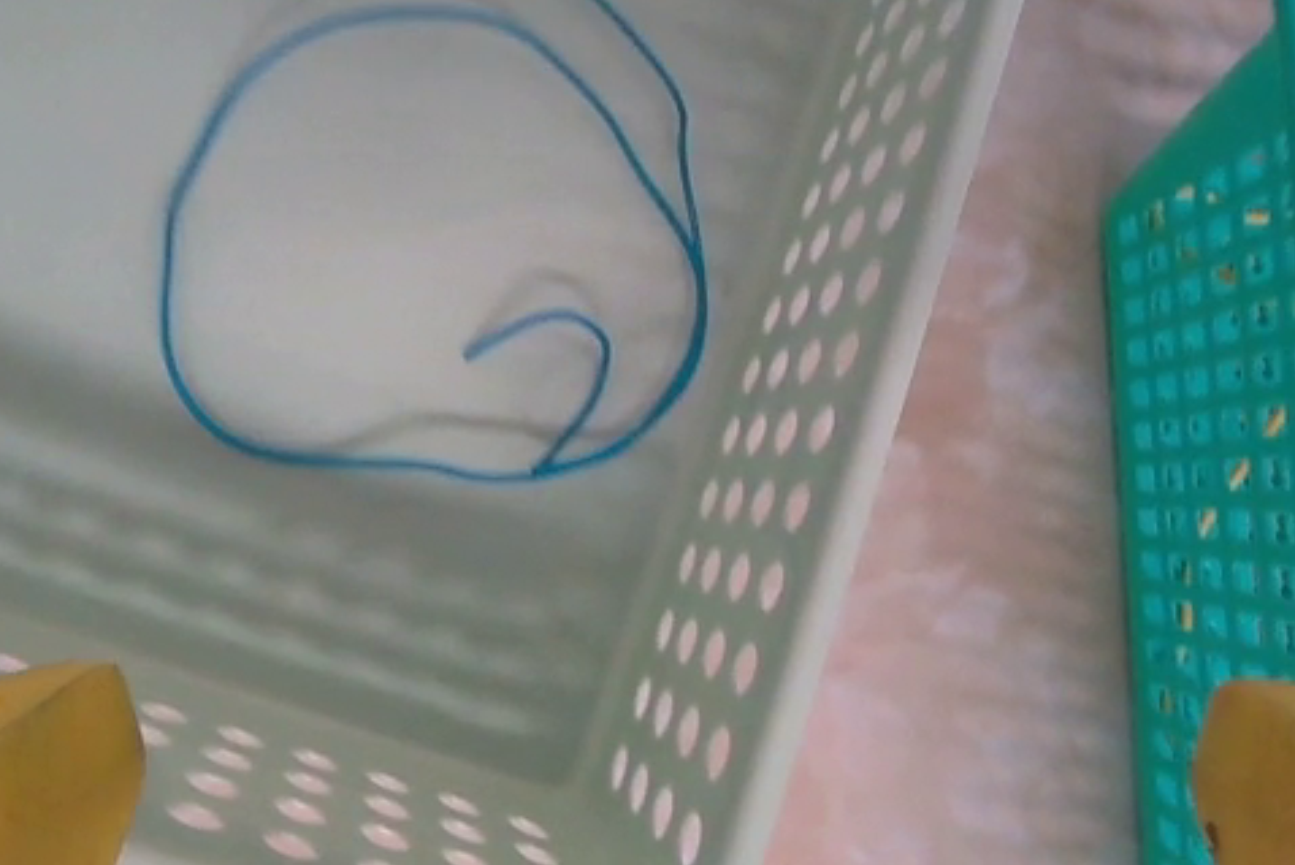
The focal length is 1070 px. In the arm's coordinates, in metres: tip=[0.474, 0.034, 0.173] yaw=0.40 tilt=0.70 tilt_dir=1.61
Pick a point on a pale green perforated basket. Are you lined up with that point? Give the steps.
Pale green perforated basket: at (838, 356)
Spot straight below the gripper: (473, 618)
Offset right in the image: about 0.059 m
Offset up in the image: about 0.051 m
Image right, in the arm's axes = (cos(yaw), sin(yaw)) = (cos(0.40), sin(0.40)) = (0.921, 0.389)
Image up, in the arm's axes = (-sin(yaw), cos(yaw)) = (-0.389, 0.921)
Move = offset right * image right + offset up * image up = 0.059 * (0.921, 0.389) + 0.051 * (-0.389, 0.921) = (0.035, 0.070) m
Goal = tip + move = (0.474, 0.034) + (0.035, 0.070) = (0.509, 0.104) m
Distance to move = sqrt(0.035^2 + 0.070^2) = 0.078 m
Lined up (within 0.02 m)? 0.078 >= 0.02, so no
